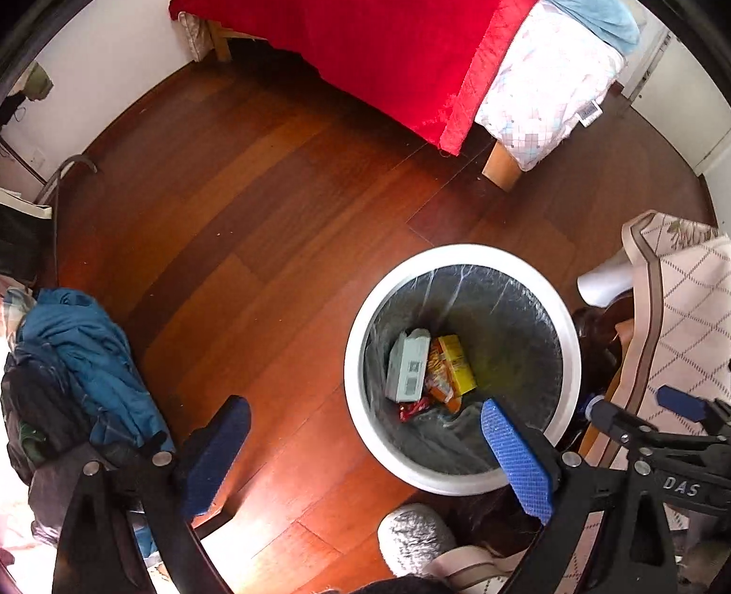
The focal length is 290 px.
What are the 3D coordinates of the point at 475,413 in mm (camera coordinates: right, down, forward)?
(163, 170, 382)

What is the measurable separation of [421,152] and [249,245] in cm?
49.2

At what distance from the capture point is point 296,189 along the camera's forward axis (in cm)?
64.7

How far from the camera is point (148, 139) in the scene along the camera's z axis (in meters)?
0.750

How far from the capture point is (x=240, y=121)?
0.741m

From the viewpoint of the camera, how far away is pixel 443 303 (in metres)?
0.388

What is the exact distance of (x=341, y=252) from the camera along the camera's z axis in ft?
1.951

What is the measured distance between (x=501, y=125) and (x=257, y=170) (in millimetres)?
582

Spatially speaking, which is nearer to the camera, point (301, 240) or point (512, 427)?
point (512, 427)

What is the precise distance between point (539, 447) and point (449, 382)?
37.3 cm

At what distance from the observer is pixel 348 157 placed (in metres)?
0.679

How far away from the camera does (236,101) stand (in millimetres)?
783

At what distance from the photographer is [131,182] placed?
68.1cm

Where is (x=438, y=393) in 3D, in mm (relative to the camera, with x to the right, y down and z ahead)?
(113, 149, 425)

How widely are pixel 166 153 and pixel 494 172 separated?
993 millimetres

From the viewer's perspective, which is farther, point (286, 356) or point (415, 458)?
point (286, 356)

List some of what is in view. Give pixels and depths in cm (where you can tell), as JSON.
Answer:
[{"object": "round white bin", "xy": [457, 255], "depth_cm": 29.1}, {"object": "yellow box", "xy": [459, 364], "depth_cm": 43.9}, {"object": "white box", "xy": [406, 372], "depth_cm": 41.0}, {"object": "patterned quilt", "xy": [546, 83]}, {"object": "red blanket", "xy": [362, 49]}]
